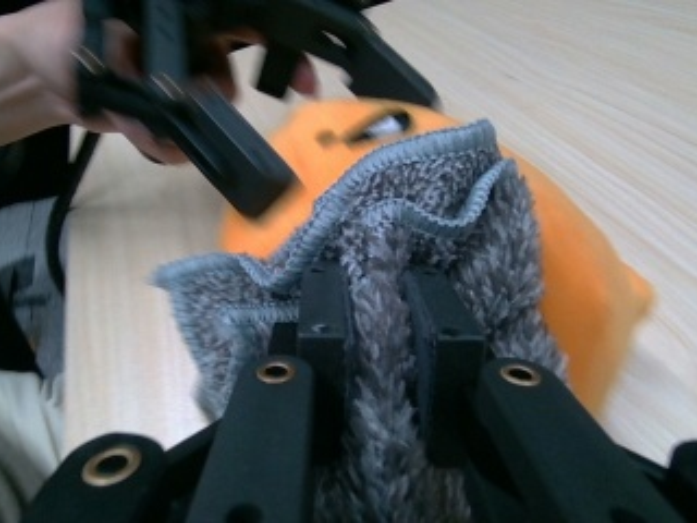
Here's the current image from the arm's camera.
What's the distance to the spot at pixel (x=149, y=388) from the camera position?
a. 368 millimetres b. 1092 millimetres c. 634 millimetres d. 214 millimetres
d. 214 millimetres

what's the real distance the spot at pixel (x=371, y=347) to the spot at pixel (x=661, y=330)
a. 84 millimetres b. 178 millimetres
b. 178 millimetres

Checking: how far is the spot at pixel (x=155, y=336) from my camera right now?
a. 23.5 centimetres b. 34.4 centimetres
a. 23.5 centimetres

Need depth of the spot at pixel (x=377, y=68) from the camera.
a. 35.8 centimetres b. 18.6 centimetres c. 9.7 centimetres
b. 18.6 centimetres

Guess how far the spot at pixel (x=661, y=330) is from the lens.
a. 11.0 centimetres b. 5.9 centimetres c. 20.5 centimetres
c. 20.5 centimetres

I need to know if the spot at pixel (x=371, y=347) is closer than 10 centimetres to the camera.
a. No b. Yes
b. Yes

